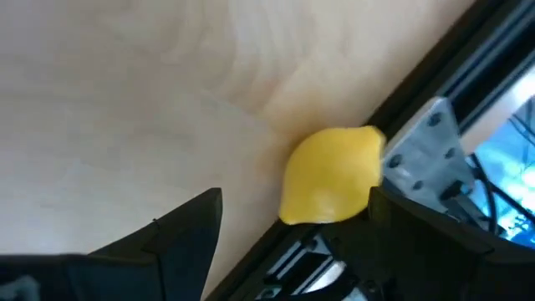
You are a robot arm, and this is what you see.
After going 91 millimeters forward, am I still short of the metal bracket?
No.
Which way, and how far, should the hand shift sideways to be centered on the yellow fruit? Answer in millimetres. Roughly is fine.
19 millimeters right.
How far should I advance the hand so its fingertips are level with the yellow fruit? Answer in millimetres. Roughly is fine.
Around 20 millimeters.
If you want to line up with the metal bracket, is it a left or a right move?
Right.
